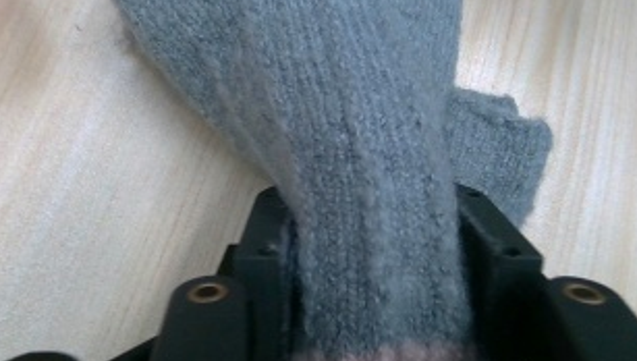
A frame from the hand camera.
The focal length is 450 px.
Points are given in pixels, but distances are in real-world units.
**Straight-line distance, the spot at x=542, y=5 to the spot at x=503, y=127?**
around 2.6 in

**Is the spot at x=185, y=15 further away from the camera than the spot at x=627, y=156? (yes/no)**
no

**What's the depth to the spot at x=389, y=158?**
around 3.1 in

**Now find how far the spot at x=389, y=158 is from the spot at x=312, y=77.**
around 0.8 in

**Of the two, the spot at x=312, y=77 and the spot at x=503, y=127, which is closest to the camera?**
the spot at x=312, y=77

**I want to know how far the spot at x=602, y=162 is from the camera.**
around 5.4 in

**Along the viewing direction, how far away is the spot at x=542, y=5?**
around 5.9 in

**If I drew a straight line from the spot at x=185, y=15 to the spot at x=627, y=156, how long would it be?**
around 5.4 in

